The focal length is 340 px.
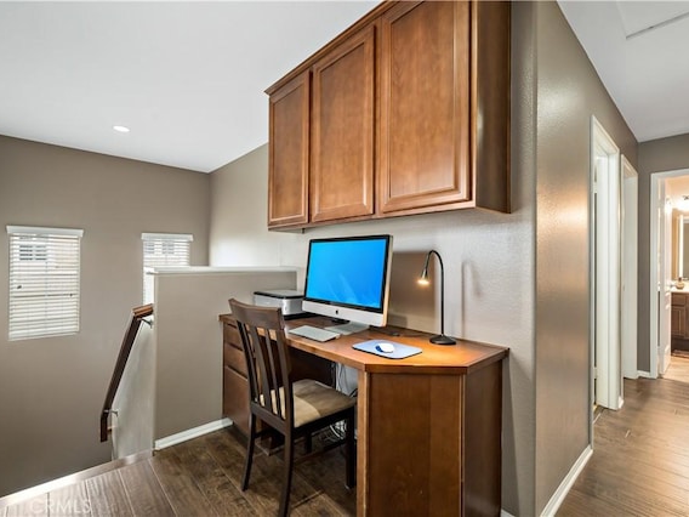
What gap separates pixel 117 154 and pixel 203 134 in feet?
4.60

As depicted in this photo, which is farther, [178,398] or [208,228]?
[208,228]

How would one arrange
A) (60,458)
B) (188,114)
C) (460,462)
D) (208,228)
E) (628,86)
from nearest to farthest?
(460,462), (628,86), (188,114), (60,458), (208,228)

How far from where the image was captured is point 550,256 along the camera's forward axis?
5.42 ft

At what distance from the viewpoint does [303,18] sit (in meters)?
1.85

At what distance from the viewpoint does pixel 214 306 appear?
2.44 metres

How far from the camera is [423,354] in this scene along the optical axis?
4.85ft

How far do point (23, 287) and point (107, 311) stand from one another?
0.79 m

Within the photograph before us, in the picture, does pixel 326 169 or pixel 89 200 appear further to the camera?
pixel 89 200

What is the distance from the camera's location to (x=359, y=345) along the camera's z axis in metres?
1.60

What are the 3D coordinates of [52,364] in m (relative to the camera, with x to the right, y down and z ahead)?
(-3.09, 1.12, 3.55)

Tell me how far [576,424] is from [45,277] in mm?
4842

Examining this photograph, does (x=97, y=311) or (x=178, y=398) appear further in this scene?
(x=97, y=311)

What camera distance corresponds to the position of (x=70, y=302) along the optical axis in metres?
3.70

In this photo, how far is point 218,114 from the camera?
3.01 meters

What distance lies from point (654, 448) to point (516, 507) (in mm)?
1351

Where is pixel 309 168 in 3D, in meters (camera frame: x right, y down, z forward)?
(-0.23, -0.59, 2.24)

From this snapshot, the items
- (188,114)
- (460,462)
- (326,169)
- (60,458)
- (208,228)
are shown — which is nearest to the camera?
(460,462)

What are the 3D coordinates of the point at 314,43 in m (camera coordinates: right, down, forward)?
(-0.18, -1.30, 2.06)

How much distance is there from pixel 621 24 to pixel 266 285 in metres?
2.73

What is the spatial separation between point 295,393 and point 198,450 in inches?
35.5

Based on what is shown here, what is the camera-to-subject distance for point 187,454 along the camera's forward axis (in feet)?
7.03

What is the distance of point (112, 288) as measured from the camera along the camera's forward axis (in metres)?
3.95
